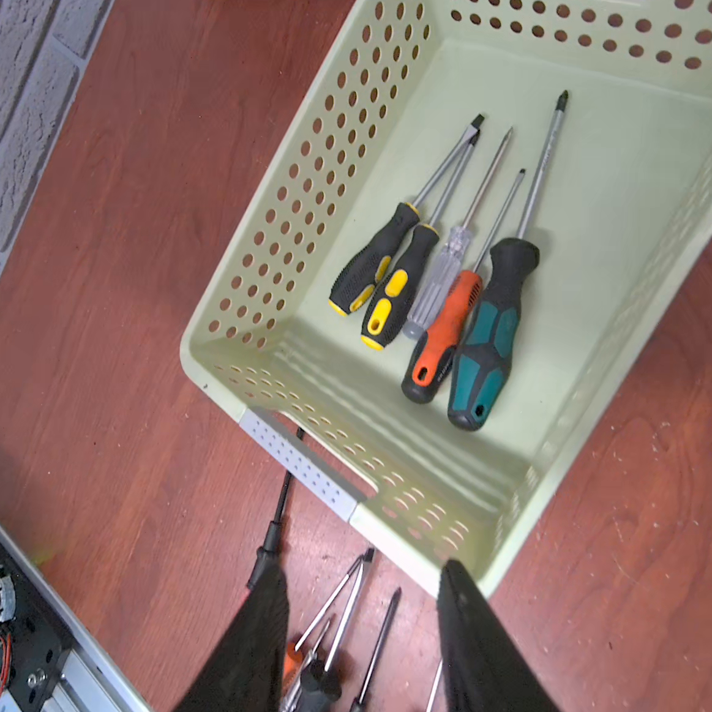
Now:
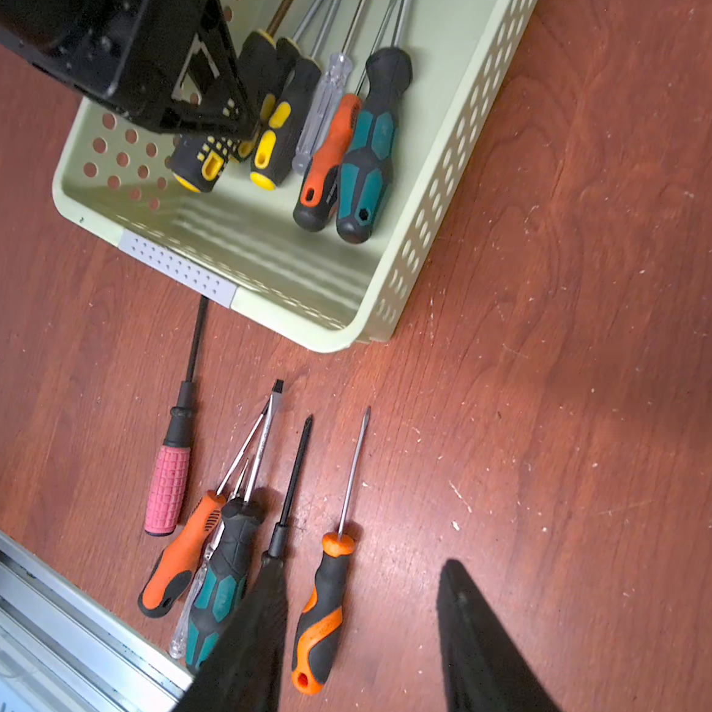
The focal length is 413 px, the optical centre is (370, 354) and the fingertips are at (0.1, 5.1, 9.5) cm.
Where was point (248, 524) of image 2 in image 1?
[326, 700]
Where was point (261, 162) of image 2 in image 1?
[374, 328]
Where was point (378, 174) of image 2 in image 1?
[498, 373]
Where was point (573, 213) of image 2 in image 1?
[711, 441]
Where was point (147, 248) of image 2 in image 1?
[268, 435]
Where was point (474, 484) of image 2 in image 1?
out of view
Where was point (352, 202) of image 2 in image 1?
[469, 398]
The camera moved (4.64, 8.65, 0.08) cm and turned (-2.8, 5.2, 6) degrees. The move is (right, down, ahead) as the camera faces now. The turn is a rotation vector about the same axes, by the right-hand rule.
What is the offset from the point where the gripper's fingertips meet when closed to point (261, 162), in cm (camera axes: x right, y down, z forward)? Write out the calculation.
Same point in image 1: (374, 328)
Lens distortion: small, but non-square pixels can throw off triangulation
Estimated depth ≈ 26.8 cm
Right of the camera ≈ -7.1 cm
Down from the camera ≈ -11.6 cm
Offset = (right, down, depth) - fingertips = (-7.1, -11.6, 26.8) - (0.1, 5.1, 9.5) = (-7.2, -16.7, 17.3) cm
Between the fingers? no
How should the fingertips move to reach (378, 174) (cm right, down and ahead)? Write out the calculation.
Same point in image 1: (498, 373)
Lens distortion: small, but non-square pixels can throw off triangulation
Estimated depth ≈ 23.8 cm
Right of the camera ≈ 0.5 cm
Down from the camera ≈ -9.7 cm
Offset = (right, down, depth) - fingertips = (0.5, -9.7, 23.8) - (0.1, 5.1, 9.5) = (0.4, -14.8, 14.3) cm
Between the fingers? no
